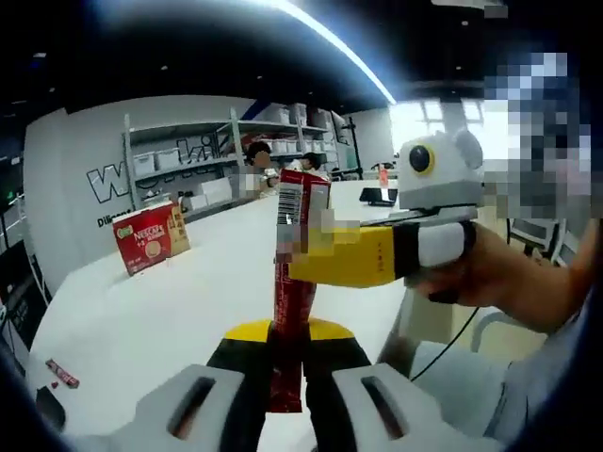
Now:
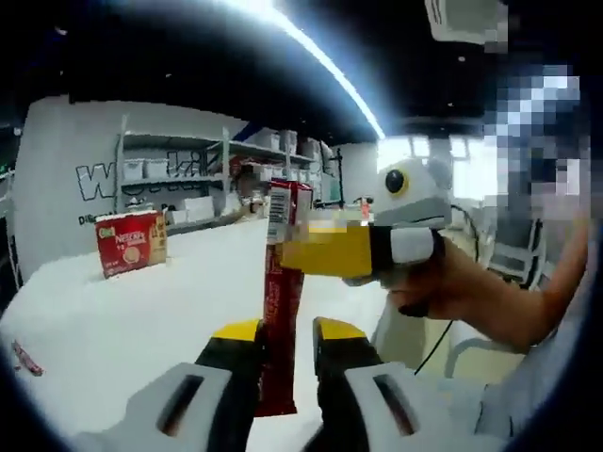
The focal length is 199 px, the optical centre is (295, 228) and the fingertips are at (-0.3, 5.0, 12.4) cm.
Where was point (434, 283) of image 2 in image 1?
[465, 269]
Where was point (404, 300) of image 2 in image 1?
[432, 289]
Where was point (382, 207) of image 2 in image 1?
[406, 186]
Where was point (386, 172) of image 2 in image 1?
[410, 148]
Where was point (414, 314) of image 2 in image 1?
[443, 300]
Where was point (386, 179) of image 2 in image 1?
[410, 155]
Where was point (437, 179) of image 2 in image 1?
[466, 156]
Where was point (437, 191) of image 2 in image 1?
[467, 173]
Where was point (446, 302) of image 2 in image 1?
[477, 287]
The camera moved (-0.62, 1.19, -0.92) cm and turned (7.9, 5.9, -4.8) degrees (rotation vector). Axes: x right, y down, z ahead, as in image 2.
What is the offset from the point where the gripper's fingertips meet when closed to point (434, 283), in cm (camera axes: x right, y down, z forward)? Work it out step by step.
Match in image 1: (465, 269)
Lens distortion: significant, but it mostly cancels in the depth
Without the rotation = (465, 269) rotated by (-7.9, -5.9, 4.8) degrees = (434, 307)
Disparity in y = 307 - 283 = 24 px
Pixels from centre = 307 - 228 = 79 px
Depth = (focal length * move down - pixels from centre * move ahead) / disparity = (199 * 1.19 - 79 * (-0.92)) / 24 = (236.81 - (-72.68)) / 24 = 309.49 / 24 = 12.9 cm
Right of the camera ~ 11.4 cm
Down from the camera ~ 4.5 cm
Offset = (right, down, depth) - fingertips = (11.4, 4.5, 12.9) - (-0.3, 5.0, 12.4) = (11.7, -0.5, 0.5) cm
Is that point where the fingertips would close? no
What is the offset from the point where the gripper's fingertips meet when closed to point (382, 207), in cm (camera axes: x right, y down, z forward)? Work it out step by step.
Match in image 1: (406, 186)
Lens distortion: too large to triangulate
Depth by eye ~ 18.3 cm
Right of the camera ~ 8.6 cm
Down from the camera ~ -2.1 cm
Offset = (right, down, depth) - fingertips = (8.6, -2.1, 18.3) - (-0.3, 5.0, 12.4) = (8.9, -7.1, 5.9) cm
Is that point where the fingertips would close? no
